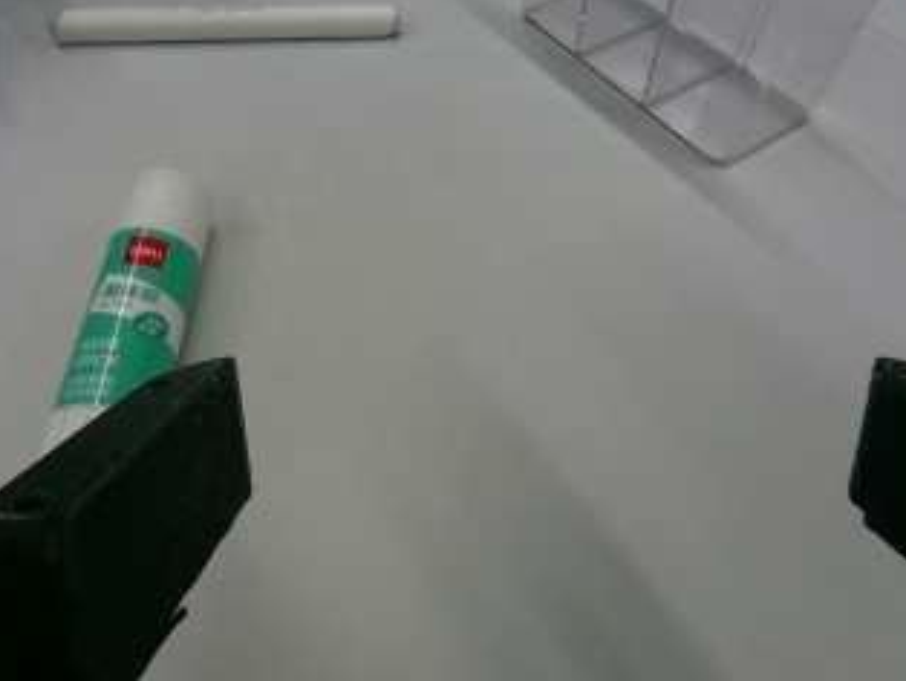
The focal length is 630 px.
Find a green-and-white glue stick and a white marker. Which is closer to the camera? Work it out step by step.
Green-and-white glue stick: at (131, 333), depth: about 16.2 cm
White marker: at (131, 24), depth: about 26.0 cm
Compare the depths: 16.2 < 26.0
Closer to the camera: green-and-white glue stick
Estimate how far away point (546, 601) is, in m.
0.153
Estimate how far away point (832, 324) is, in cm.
20.2
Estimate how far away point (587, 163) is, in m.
0.238
